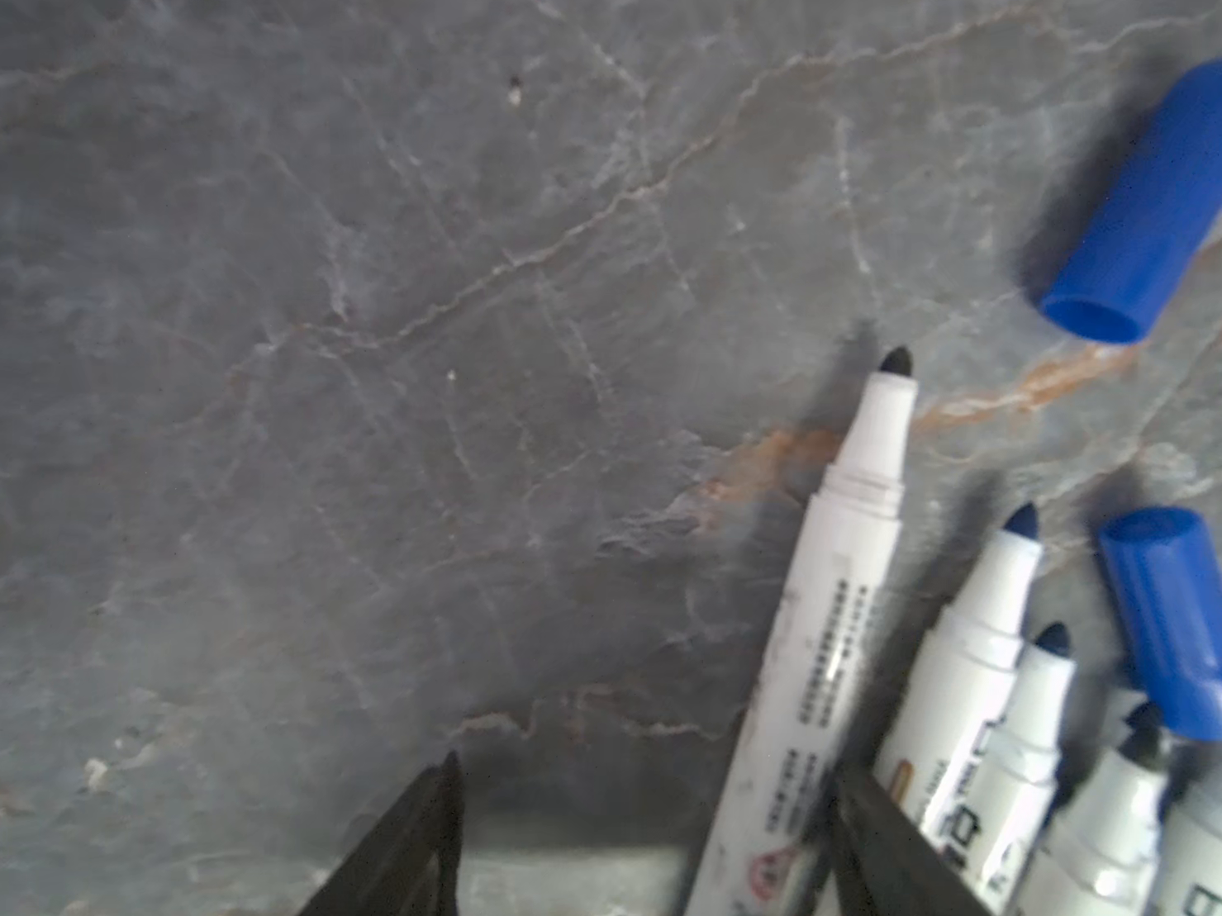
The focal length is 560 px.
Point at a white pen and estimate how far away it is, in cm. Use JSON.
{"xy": [827, 617], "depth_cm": 8.6}
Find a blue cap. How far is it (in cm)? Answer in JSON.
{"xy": [1218, 111], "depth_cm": 7.5}
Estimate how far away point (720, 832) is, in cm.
9.8
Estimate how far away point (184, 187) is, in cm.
8.3
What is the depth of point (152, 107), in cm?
8.1
